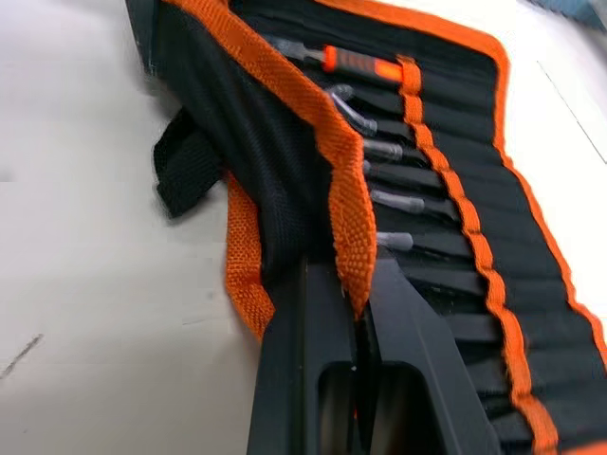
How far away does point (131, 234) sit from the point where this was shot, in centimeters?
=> Point (131, 234) sits about 10.1 cm away.
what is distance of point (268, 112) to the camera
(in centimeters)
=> It's 10.7 cm away.
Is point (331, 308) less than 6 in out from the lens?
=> yes
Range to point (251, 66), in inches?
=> The camera is 4.3 in from point (251, 66).
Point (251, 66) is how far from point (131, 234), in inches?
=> My estimate is 2.3 in.
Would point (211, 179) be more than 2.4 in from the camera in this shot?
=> yes
